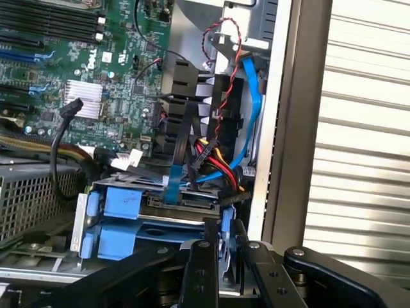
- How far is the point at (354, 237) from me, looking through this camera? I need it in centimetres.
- 38.7 centimetres, roughly.
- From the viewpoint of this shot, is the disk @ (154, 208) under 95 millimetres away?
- No.
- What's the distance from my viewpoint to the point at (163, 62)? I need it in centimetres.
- Looks like 33.6 centimetres.
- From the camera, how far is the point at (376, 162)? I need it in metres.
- I'd say 0.389 metres.
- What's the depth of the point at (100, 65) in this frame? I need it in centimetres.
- Approximately 33.0 centimetres.
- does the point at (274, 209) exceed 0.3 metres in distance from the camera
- No.
